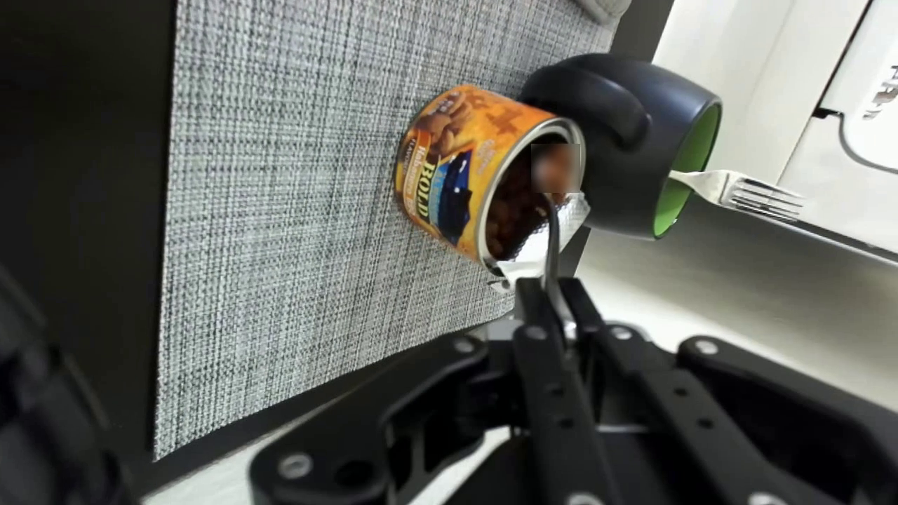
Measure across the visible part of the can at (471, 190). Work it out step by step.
Actual size ≈ 7.2 cm
Edge pixels: (440, 239), (526, 105)
Apparent size = √((526 − 440)² + (239 − 105)²) = 159 px
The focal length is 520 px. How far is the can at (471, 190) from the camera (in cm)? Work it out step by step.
Depth = focal length × actual size ÷ apparent size = 520 × 7.2 ÷ 159 = 23.5 cm
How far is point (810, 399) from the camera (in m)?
0.10
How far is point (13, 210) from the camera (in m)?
0.15
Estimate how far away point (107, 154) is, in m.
0.16
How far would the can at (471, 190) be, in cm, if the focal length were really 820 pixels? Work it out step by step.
Depth = focal length × actual size ÷ apparent size = 820 × 7.2 ÷ 159 = 37.1 cm
